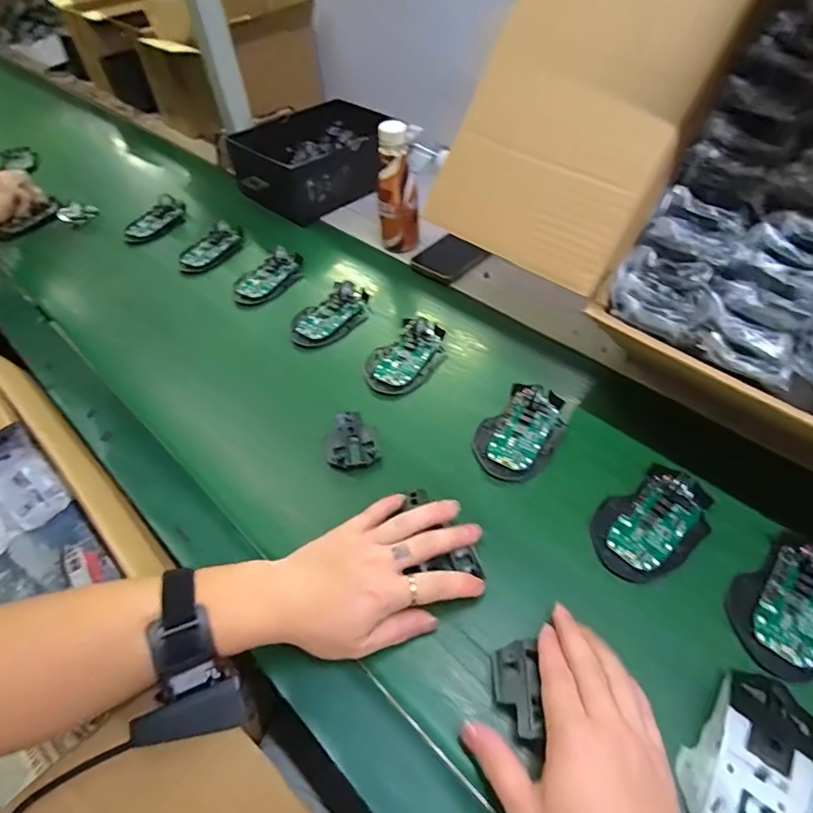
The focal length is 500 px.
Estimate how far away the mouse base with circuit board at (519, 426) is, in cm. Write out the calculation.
Edges: (556, 394), (487, 475)
True size ≈ 10.6 cm
Size in pixels = √((556 − 487)² + (475 − 394)²) = 106 px
Depth = focal length × true size / size in pixels = 500 × 10.6 / 106 = 50.0 cm
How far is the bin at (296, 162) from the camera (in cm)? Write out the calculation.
Edges: (232, 168), (388, 118)
True size ≈ 27.8 cm
Size in pixels = √((388 − 232)² + (168 − 118)²) = 164 px
Depth = focal length × true size / size in pixels = 500 × 27.8 / 164 = 84.8 cm
